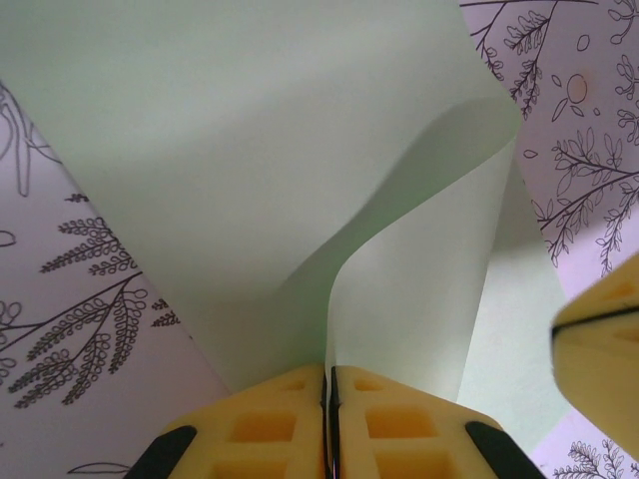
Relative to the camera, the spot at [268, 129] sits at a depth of 84 millimeters.
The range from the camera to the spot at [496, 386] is 119 millimeters.
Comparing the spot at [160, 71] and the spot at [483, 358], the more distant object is the spot at [483, 358].
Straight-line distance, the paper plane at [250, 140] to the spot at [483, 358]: 91 millimeters.
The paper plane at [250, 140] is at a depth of 83 millimeters.
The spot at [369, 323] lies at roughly 98 millimeters from the camera.
